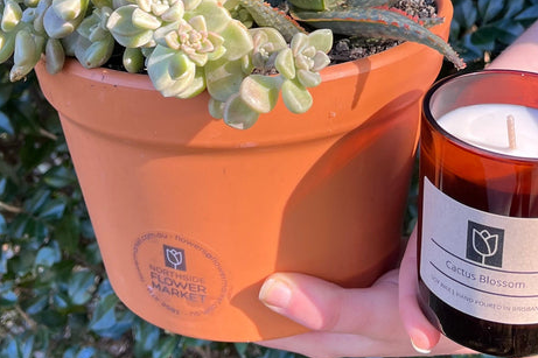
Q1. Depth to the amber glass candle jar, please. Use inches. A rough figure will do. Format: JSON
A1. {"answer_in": 19}

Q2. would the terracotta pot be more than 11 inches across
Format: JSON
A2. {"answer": false}

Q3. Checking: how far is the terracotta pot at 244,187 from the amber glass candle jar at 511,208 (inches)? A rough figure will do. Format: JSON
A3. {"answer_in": 5}

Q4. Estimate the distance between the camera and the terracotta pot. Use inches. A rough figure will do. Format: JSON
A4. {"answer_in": 21}

